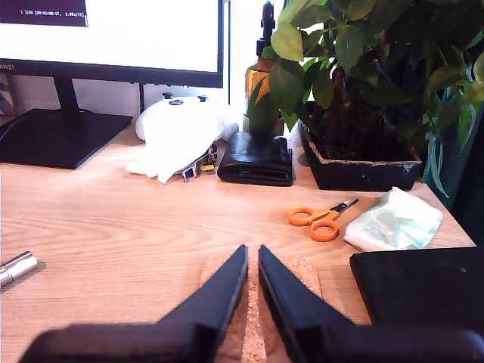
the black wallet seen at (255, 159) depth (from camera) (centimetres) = 42.4
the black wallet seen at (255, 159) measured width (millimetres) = 90
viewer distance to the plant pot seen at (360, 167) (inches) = 15.6
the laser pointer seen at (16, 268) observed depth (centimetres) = 28.2
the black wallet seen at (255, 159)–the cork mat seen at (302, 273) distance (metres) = 0.171
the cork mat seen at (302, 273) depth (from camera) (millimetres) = 295
